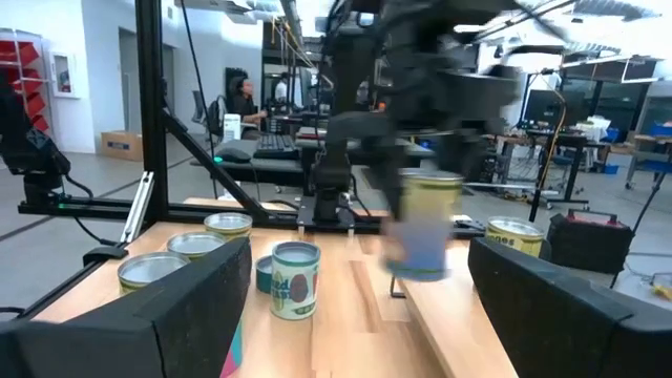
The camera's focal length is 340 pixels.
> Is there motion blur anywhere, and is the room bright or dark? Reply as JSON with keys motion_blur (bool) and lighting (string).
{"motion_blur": true, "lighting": "bright"}
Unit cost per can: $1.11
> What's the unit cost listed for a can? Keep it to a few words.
$1.11 per can
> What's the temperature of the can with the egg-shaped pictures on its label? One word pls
Unknown
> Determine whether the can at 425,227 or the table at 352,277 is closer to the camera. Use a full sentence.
Comparing how far the can at 425,227 and the table at 352,277 are from the camera, the nearer is the can.
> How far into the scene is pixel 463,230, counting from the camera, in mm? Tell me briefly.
Pixel 463,230 lies at roughly 774 millimeters from the camera.
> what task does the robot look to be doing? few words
Moving cans around a table
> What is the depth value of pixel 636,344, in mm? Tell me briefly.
Pixel 636,344 has a depth from the camera of 55 millimeters.
